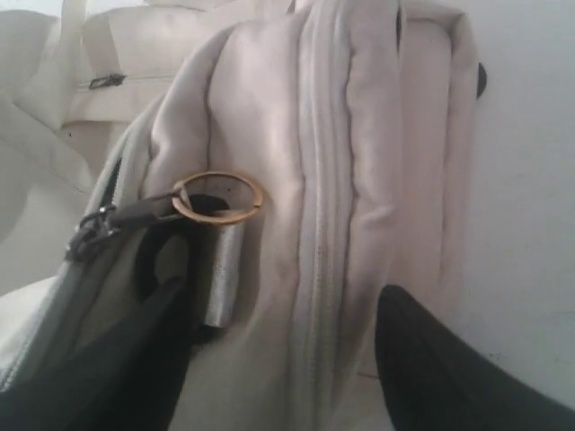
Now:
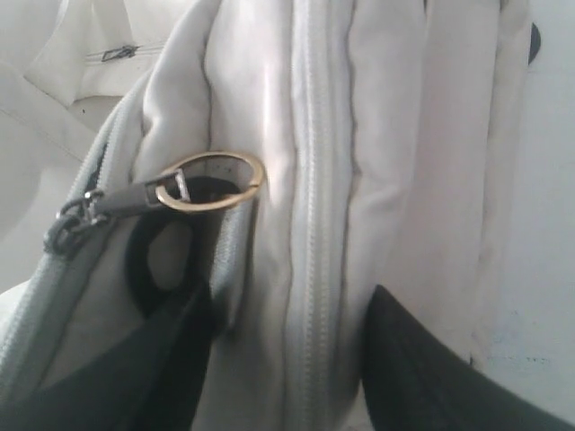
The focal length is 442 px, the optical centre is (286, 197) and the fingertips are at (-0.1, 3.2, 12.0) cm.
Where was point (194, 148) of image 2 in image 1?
[193, 170]
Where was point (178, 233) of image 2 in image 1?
[179, 245]
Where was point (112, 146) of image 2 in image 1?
[125, 168]
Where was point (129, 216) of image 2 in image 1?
[139, 229]
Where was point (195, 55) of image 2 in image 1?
[200, 91]
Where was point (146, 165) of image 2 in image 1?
[155, 184]
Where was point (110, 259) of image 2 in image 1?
[122, 266]
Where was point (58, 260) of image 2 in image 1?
[77, 268]
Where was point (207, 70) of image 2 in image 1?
[210, 103]
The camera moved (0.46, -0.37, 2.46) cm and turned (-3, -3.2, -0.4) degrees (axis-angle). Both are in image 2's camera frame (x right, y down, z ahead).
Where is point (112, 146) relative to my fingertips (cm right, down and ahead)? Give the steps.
Match in image 1: (125, 168)
Lens distortion: small
Without the rotation = (125, 168) rotated by (3, 3.2, 0.4) degrees = (152, 144)
Shift in x = 152 - 112 = 40 px
Pixels from centre = 152 - 286 = -134 px
Depth = (focal length * move right - pixels from centre * move ahead) / shift = (442 * 0.46 - (-134) * 2.46) / 40 = (203.32 - (-329.64)) / 40 = 532.96 / 40 = 13.3 cm
Right of the camera = (x - centre x) * depth / focal length = (112 - 286) * 13.3 / 442 = -5.2 cm
Down from the camera = (y - centre y) * depth / focal length = (146 - 197) * 13.3 / 442 = -1.5 cm
Offset = (right, down, depth) - fingertips = (-5.2, -1.5, 13.3) - (-0.1, 3.2, 12.0) = (-5.1, -4.7, 1.3) cm
Is that point where the fingertips would close? no
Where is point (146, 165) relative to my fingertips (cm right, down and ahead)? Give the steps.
Match in image 1: (155, 184)
Lens distortion: small
Without the rotation = (155, 184) rotated by (3, 3.2, 0.4) degrees = (181, 160)
Shift in x = 181 - 146 = 35 px
Pixels from centre = 181 - 286 = -105 px
Depth = (focal length * move right - pixels from centre * move ahead) / shift = (442 * 0.46 - (-105) * 2.46) / 35 = (203.32 - (-258.3)) / 35 = 461.62 / 35 = 13.2 cm
Right of the camera = (x - centre x) * depth / focal length = (146 - 286) * 13.2 / 442 = -4.2 cm
Down from the camera = (y - centre y) * depth / focal length = (165 - 197) * 13.2 / 442 = -1.0 cm
Offset = (right, down, depth) - fingertips = (-4.2, -1.0, 13.2) - (-0.1, 3.2, 12.0) = (-4.1, -4.2, 1.2) cm
Is that point where the fingertips would close? no
